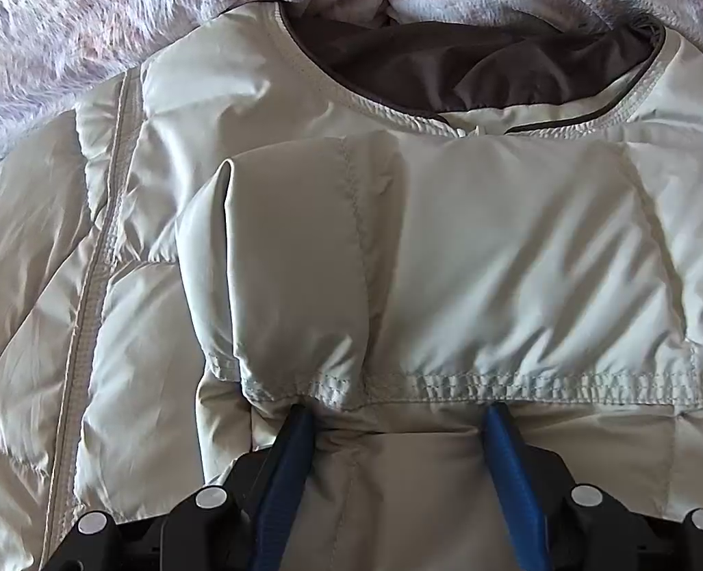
[INFO] the spot at column 101, row 133 depth beyond the jacket located at column 537, row 276: 6.7 centimetres.
[INFO] measured distance the jacket located at column 537, row 276 to the spot at column 101, row 133: 20.0 centimetres.
[INFO] the spot at column 122, row 163 → the spot at column 661, row 242 length: 20.9 centimetres.
